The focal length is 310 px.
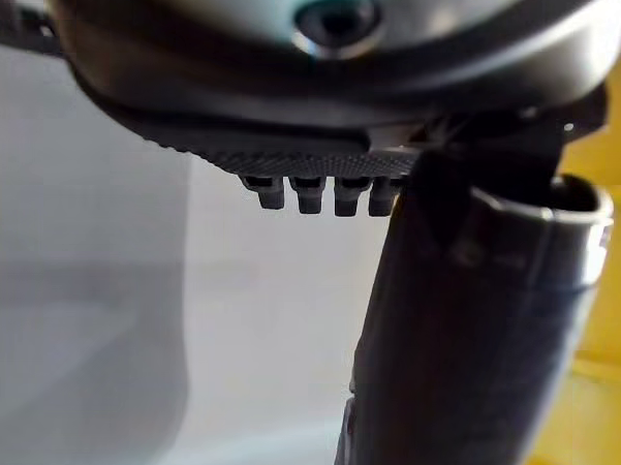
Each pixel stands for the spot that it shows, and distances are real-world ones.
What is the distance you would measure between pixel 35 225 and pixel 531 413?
234 millimetres

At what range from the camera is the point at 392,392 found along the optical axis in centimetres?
6.0

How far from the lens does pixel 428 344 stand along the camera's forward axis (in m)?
0.053

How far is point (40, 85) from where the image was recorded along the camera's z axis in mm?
174

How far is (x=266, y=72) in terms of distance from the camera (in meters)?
0.047

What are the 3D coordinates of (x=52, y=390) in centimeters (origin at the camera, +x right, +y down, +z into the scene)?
(-15.5, 9.5, 18.3)

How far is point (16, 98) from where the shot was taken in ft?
0.556

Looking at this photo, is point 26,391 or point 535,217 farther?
point 26,391

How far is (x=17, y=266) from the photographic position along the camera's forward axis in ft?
0.575

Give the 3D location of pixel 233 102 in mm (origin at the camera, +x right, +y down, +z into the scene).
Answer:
(-12, -20, 50)

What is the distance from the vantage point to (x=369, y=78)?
0.047 meters

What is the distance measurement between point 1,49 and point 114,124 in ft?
0.181

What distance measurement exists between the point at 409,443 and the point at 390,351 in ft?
0.063

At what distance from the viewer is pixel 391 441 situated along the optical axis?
0.204ft

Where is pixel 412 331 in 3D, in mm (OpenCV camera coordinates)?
(19, 18, 55)

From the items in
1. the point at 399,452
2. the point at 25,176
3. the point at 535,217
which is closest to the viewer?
the point at 535,217

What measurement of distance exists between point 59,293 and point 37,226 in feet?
0.132

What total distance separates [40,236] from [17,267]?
21 mm

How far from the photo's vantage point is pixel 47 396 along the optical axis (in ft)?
0.596

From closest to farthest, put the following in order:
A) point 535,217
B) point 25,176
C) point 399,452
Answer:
point 535,217, point 399,452, point 25,176

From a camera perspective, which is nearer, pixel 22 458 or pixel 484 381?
pixel 484 381

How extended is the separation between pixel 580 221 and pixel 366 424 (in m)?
0.058
